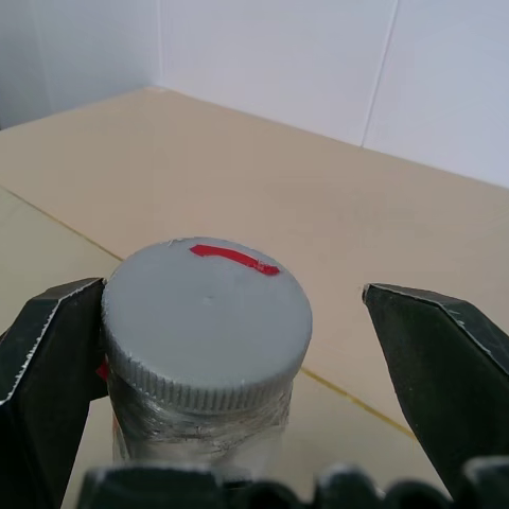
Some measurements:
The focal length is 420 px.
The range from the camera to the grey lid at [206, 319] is 8.0 cm.
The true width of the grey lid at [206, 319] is 4.2 cm.
